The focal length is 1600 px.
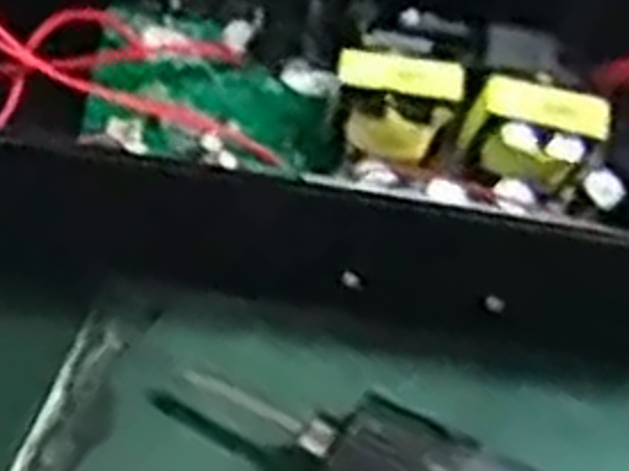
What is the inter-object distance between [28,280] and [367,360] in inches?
3.94

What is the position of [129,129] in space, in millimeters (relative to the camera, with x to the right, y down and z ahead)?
(-54, -31, 461)

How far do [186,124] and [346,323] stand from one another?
74 mm

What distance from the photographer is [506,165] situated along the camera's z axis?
0.461 meters

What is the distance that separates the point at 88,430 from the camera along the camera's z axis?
43.2cm

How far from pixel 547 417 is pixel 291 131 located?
111 mm

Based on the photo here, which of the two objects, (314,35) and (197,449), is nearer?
(197,449)

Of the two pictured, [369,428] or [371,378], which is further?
[371,378]

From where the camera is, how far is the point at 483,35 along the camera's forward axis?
0.479 m

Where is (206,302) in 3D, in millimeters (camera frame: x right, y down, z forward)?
(-31, 19, 454)

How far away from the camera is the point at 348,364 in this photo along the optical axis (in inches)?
17.53

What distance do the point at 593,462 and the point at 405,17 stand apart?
13.9cm

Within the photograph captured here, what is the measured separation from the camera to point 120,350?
446 millimetres

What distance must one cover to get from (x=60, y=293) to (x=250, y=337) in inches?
2.26

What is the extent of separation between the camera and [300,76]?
1.581 feet

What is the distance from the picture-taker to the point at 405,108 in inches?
17.73

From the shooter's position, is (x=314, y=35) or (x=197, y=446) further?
(x=314, y=35)

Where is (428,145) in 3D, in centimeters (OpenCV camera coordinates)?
(3.1, -2.5, 45.2)

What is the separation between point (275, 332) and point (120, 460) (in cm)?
5.8

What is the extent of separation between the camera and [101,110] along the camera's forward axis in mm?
461

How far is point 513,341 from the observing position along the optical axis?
0.457 m
